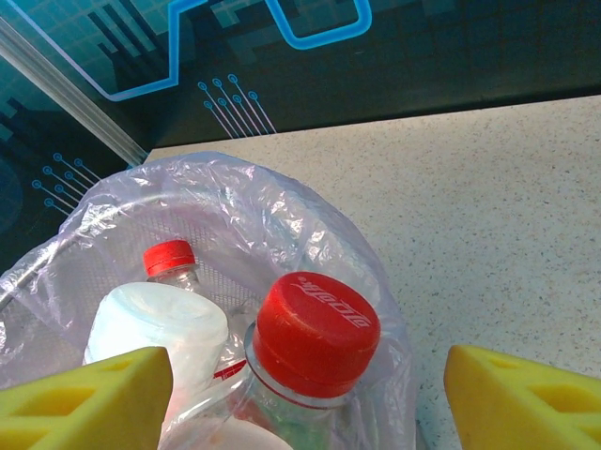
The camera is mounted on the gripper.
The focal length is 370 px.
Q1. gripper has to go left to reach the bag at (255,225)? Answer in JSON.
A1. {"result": true}

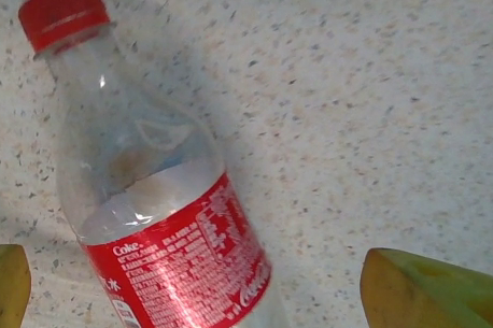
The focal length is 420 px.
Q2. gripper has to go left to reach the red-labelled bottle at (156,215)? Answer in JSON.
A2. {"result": true}

